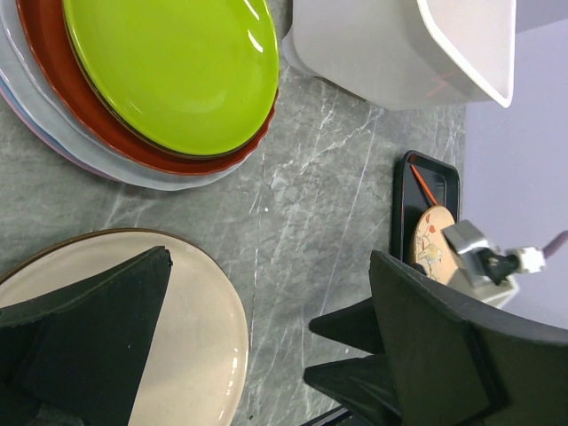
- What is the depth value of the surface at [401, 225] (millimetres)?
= 537
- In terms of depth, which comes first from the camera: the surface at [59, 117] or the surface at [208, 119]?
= surface at [59, 117]
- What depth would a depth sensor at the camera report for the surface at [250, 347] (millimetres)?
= 361
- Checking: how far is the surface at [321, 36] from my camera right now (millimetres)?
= 337
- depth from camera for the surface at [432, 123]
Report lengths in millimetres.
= 666
